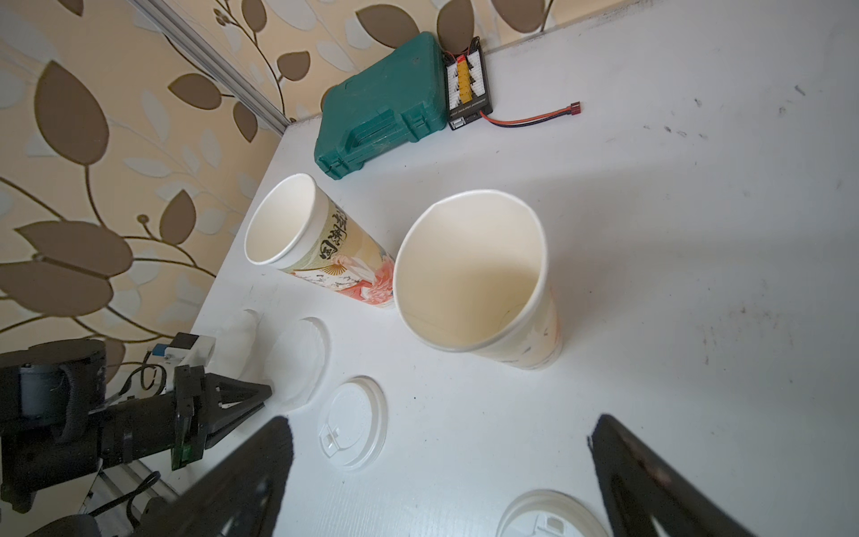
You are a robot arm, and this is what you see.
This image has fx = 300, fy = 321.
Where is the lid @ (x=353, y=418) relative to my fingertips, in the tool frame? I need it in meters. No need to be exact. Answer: left by 0.10, then down by 0.21, then forward by 0.17
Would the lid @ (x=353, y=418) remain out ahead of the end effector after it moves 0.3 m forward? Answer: no
